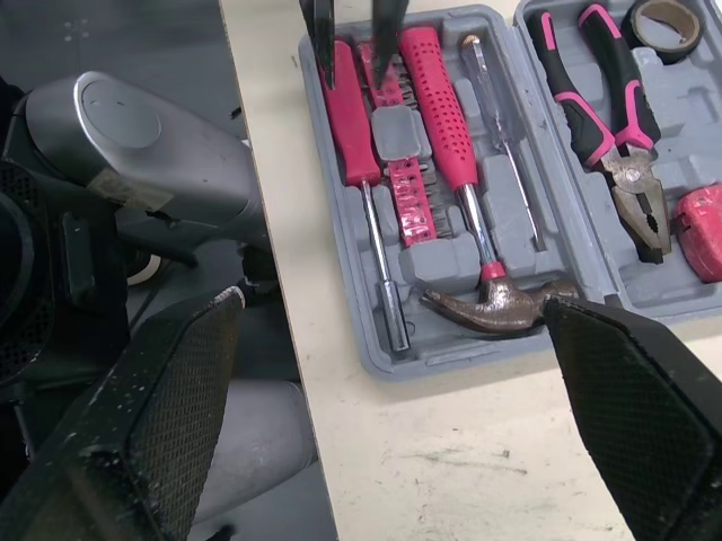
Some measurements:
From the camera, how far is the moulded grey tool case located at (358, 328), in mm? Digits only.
207

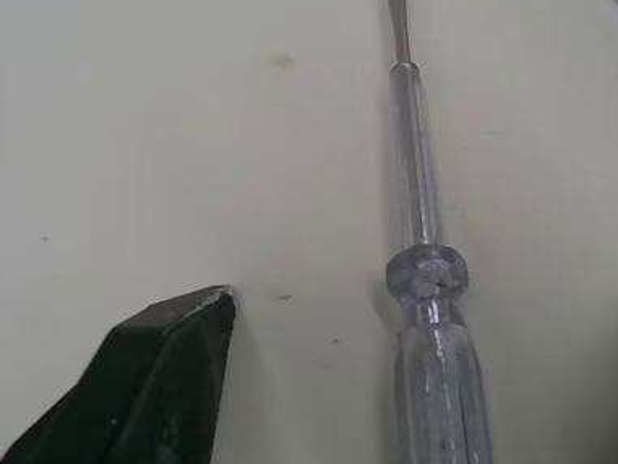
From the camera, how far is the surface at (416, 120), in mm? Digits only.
112

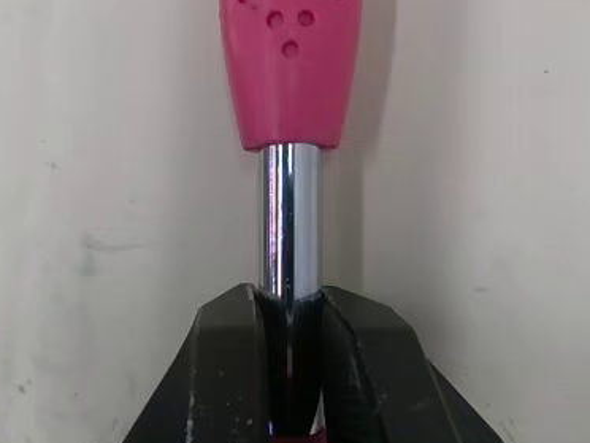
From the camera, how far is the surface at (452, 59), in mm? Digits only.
101

